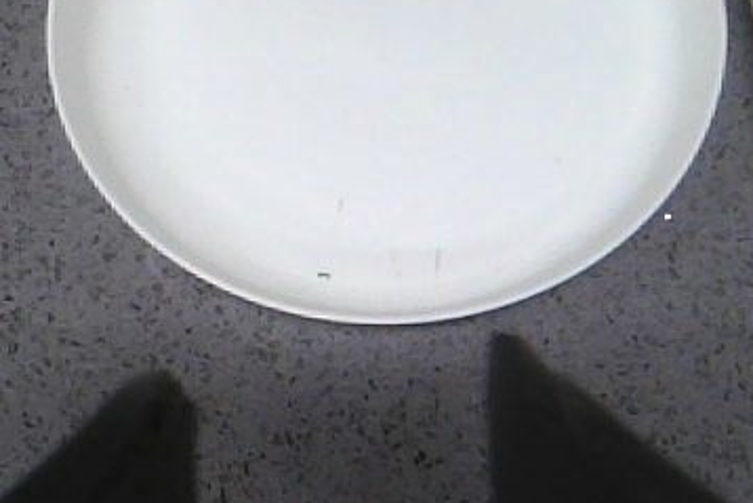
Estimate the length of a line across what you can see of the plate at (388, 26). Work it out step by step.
Actual size ≈ 18.2 cm
Edges: (49, 36), (724, 36)
Size in pixels = 724 − 49 = 675 px
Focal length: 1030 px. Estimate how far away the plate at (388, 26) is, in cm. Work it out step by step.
Distance = focal length × actual size / size in pixels = 1030 × 18.2 / 675 = 27.8 cm
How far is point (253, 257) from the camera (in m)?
0.267
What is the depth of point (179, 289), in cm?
27.2
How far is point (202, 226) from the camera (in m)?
0.270
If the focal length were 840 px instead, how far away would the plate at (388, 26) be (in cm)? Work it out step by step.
Distance = focal length × actual size / size in pixels = 840 × 18.2 / 675 = 22.6 cm
